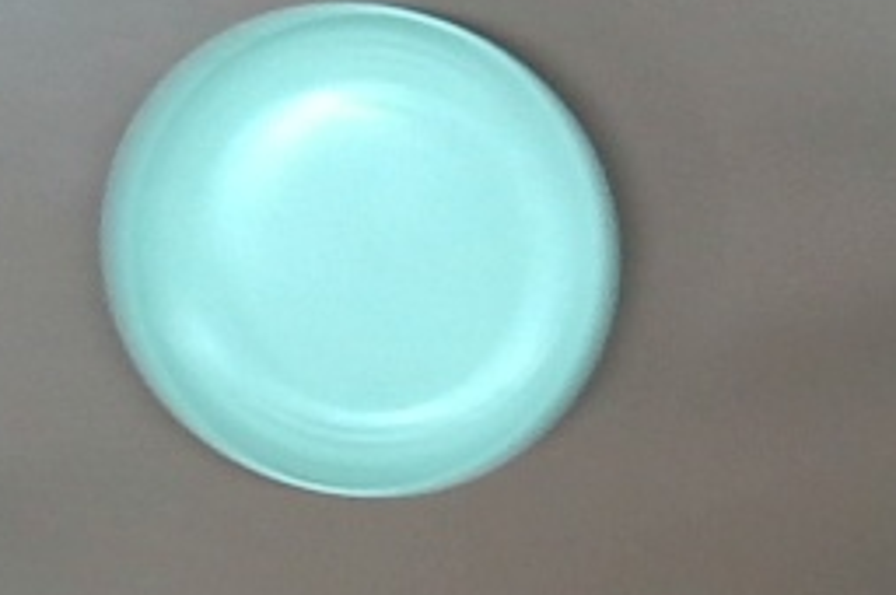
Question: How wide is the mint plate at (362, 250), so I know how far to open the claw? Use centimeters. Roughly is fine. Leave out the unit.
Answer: 21

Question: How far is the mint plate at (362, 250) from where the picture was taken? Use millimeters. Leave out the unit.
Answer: 563

